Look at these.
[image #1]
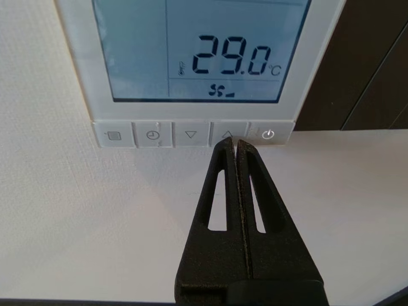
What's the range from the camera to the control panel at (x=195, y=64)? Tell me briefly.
Somewhere near 8.9 centimetres.
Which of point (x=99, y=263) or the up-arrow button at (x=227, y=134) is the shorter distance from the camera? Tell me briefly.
It's the up-arrow button at (x=227, y=134).
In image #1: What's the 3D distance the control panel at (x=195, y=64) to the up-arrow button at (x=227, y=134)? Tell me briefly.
roughly 3.5 centimetres
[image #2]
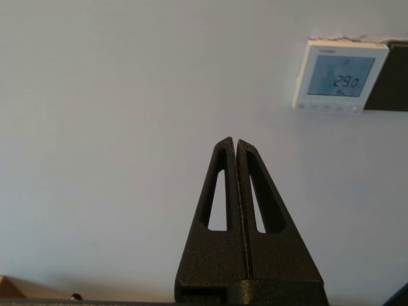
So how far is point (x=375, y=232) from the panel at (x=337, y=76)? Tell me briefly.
That's roughly 35.4 centimetres.
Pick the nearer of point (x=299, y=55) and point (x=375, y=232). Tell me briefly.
Point (x=299, y=55), I think.
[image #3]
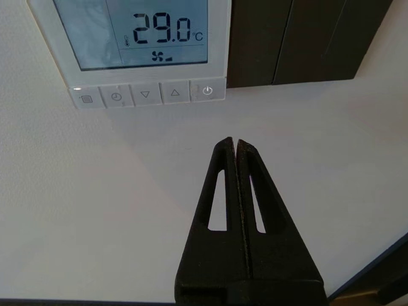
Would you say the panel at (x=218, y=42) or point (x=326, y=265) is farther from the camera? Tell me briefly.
Point (x=326, y=265), I'd say.
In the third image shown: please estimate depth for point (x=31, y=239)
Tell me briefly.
27.1 centimetres or so.
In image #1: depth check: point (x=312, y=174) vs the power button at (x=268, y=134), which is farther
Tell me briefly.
Point (x=312, y=174).
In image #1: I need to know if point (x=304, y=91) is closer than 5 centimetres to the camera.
no
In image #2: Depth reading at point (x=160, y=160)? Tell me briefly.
42.8 centimetres, roughly.
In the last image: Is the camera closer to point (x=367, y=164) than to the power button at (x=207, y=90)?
no
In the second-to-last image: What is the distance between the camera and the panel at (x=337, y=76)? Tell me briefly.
The depth is 32.3 centimetres.
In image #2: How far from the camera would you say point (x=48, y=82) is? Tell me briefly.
Looks like 35.4 centimetres.
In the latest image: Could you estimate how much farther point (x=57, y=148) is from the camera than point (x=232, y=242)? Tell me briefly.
11.4 centimetres more distance.
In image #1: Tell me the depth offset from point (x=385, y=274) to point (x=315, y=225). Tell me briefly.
Just about -12.6 centimetres.
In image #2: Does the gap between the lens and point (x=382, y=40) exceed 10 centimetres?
yes
